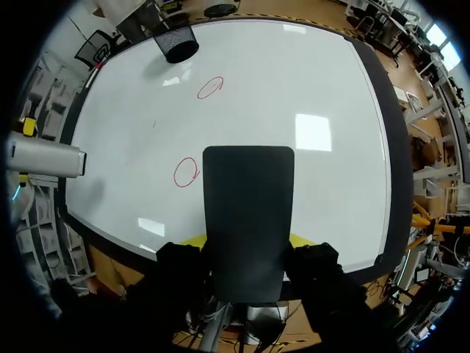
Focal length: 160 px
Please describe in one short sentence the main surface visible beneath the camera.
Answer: It is a glossy white surface with a dark border and red ovals drawn on it.
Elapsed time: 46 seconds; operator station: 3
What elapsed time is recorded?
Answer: 46 seconds
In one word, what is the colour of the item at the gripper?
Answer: Black
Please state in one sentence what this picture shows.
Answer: A wide-angle view shows a black rectangular object at the gripper above a white surface marked with two red ovals, with a dark mesh container near the far edge and a cluttered room around it.
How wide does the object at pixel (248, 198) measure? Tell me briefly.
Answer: Roughly 49 mm.
